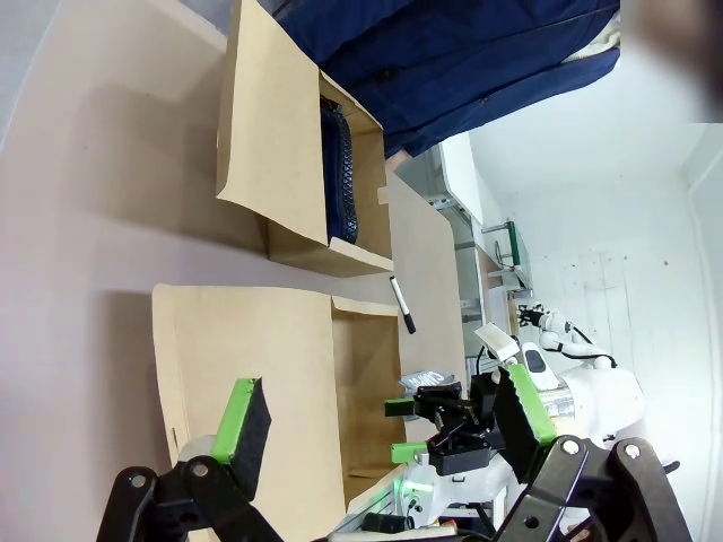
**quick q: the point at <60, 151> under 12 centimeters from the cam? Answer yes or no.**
No.

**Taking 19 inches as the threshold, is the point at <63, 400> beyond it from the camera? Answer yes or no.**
No.

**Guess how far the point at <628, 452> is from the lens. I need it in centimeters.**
8.2 centimeters.

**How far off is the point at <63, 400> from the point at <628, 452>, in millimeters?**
336 millimeters.

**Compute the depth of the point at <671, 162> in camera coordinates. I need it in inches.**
105.4 inches.

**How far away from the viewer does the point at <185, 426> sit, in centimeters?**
26.8 centimeters.

